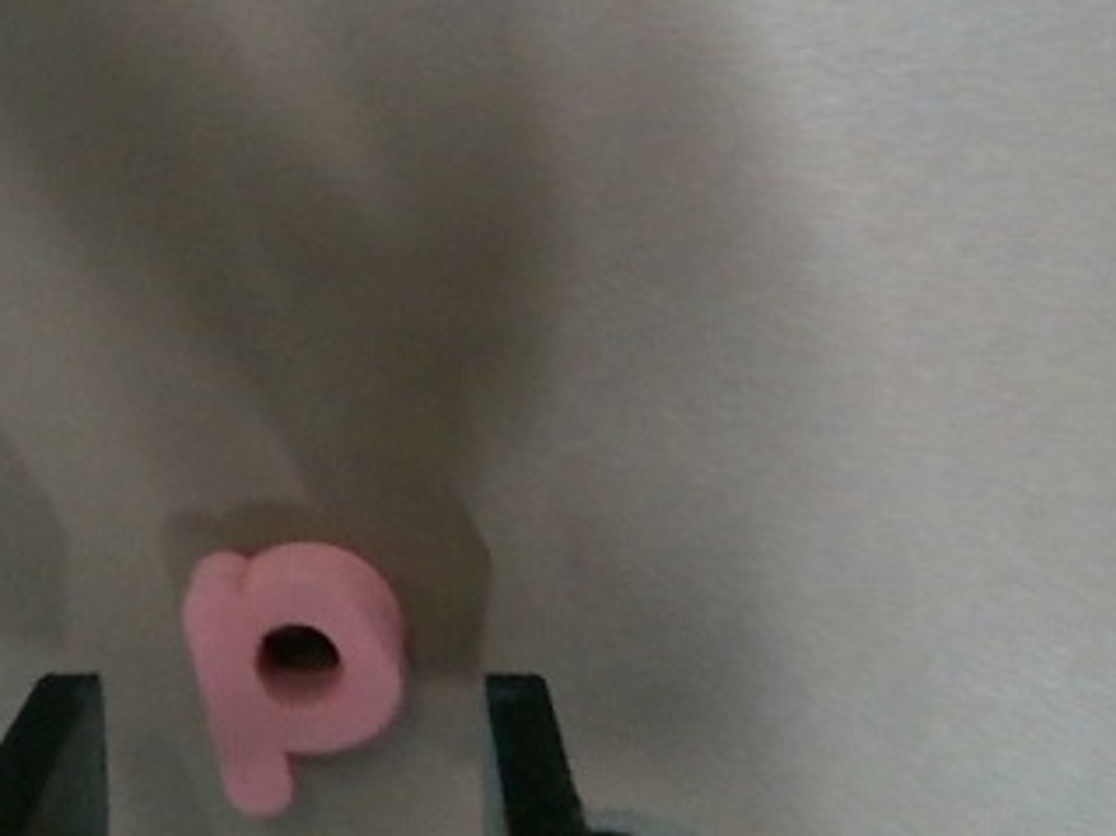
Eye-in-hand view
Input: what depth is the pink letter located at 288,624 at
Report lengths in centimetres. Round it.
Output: 16
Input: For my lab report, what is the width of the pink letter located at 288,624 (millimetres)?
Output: 24
